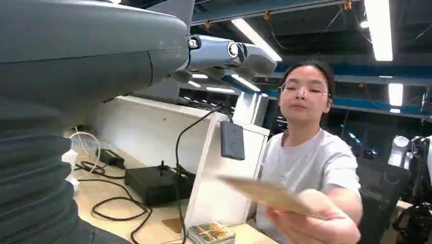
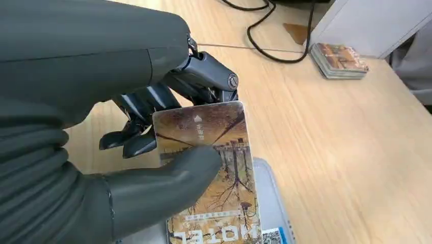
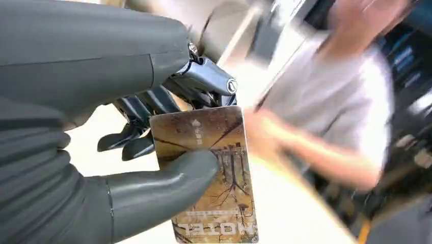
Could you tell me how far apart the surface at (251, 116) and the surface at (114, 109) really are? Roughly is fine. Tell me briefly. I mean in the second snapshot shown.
Straight line: 15 cm.
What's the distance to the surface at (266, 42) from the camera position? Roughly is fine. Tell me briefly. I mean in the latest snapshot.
Looks like 40 cm.
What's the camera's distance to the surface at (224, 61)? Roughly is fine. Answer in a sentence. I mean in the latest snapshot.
The depth is 45 cm.
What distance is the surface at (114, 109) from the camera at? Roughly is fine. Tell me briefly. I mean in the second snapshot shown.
Somewhere near 21 cm.
